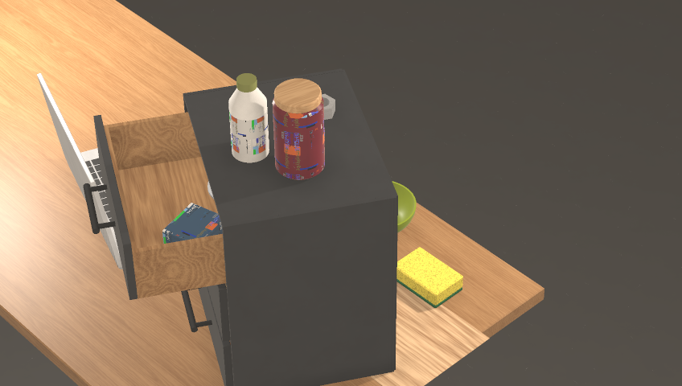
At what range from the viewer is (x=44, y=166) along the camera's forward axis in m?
3.158

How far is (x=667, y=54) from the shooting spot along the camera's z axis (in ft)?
15.886

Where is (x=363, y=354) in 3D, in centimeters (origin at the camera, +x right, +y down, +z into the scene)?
(3.5, 25.5, 270.8)

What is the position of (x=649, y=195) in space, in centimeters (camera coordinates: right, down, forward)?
(78.8, 0.7, 437.5)

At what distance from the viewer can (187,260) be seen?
98.63 inches

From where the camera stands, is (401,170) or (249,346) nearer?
(249,346)

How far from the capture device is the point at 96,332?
2827mm

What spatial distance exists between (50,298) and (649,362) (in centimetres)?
160.1

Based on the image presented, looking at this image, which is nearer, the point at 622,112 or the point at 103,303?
the point at 103,303

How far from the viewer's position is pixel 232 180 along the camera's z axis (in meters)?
2.547

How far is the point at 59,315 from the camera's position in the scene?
2858 mm

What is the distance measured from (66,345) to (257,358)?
354 millimetres

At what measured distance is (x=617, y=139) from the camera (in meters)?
4.551

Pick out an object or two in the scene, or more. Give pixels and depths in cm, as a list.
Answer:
- bottle (248, 121): 252.6 cm
- jar (298, 129): 247.5 cm

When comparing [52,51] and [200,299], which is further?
[52,51]

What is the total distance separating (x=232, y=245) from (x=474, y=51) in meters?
2.474

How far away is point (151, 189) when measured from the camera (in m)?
2.715

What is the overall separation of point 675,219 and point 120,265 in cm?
183.6
